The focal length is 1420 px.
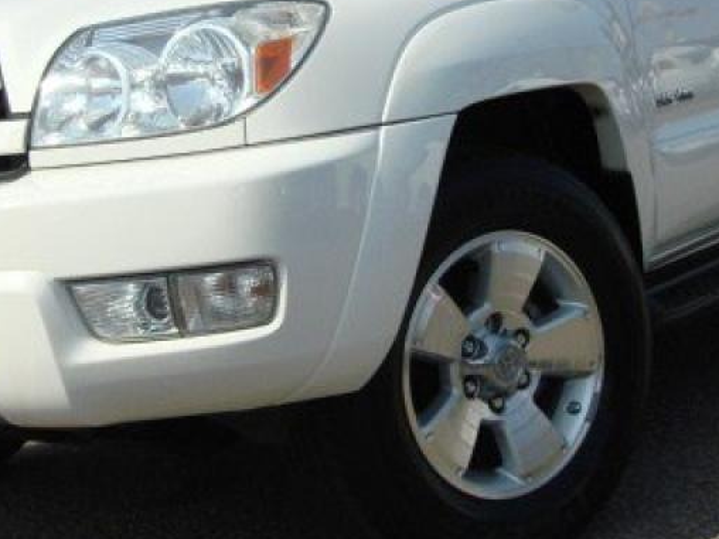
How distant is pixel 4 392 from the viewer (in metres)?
2.48

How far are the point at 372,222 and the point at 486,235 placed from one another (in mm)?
382

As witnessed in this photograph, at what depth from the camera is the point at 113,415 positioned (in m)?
2.51

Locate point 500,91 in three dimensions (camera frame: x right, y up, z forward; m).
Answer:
(0.28, 0.36, 2.85)

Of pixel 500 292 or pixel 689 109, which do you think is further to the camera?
pixel 689 109

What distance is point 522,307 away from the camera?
298 cm

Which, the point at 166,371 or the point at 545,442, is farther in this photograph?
the point at 545,442

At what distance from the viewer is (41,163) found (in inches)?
98.2

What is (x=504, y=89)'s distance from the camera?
113 inches

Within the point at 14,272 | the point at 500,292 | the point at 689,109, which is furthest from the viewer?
the point at 689,109

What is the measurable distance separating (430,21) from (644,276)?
1.13m

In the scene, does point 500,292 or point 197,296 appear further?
point 500,292

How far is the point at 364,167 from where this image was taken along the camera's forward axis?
99.7 inches

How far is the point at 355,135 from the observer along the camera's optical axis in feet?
8.34

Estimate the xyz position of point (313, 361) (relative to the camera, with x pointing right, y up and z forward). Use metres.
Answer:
(-0.08, -0.16, 2.50)

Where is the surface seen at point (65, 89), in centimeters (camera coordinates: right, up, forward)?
(-53, 32, 251)

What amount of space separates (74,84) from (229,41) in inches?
11.4

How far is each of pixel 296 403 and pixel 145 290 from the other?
1.27 ft

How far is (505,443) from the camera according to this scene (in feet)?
9.63

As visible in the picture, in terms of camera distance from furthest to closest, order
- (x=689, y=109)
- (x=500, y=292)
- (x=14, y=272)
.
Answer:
(x=689, y=109)
(x=500, y=292)
(x=14, y=272)

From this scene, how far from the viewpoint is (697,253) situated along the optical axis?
3.83 meters

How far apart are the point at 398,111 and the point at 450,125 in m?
0.15

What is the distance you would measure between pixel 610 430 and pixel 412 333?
60 cm
